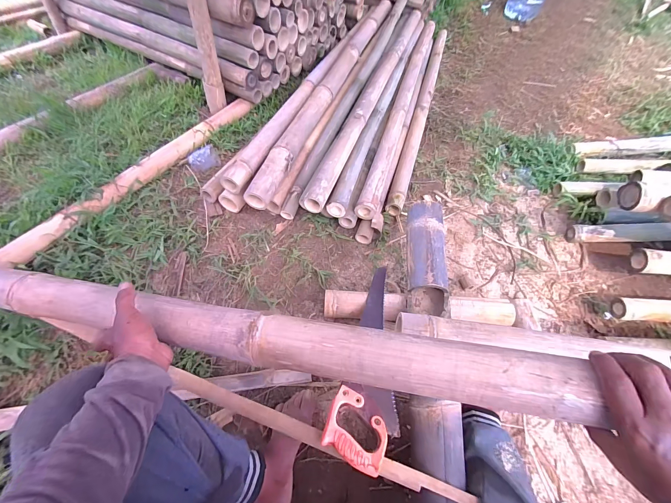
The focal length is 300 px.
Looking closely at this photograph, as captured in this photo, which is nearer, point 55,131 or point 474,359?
point 474,359

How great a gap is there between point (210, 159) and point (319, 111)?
439mm

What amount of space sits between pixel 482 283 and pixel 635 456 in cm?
68.2

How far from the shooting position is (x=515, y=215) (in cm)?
113.3

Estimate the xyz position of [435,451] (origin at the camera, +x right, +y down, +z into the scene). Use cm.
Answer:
(18.4, 37.0, 54.6)

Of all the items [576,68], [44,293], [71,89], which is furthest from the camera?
[576,68]

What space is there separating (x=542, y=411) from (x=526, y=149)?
1367mm

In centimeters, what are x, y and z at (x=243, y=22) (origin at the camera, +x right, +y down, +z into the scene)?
(-32.6, -81.2, 104.8)

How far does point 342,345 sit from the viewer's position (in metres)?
0.38

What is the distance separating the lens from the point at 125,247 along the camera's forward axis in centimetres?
83.6

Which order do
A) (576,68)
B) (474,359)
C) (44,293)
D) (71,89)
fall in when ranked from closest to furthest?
(474,359) < (44,293) < (71,89) < (576,68)

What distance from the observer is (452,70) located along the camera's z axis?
183.9 cm

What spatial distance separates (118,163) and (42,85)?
80.6 centimetres

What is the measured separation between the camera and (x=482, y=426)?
59.4 centimetres

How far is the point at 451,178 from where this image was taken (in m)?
1.21

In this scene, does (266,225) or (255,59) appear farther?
(255,59)

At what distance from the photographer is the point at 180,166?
3.483ft

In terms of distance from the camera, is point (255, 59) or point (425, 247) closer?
point (425, 247)

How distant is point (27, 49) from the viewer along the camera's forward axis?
151.8cm

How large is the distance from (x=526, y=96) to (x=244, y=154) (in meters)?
1.68

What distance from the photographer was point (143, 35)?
1.36 metres

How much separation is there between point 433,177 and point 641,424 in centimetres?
103.0

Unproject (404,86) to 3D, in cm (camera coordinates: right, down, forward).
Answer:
(32.3, -77.4, 138.5)
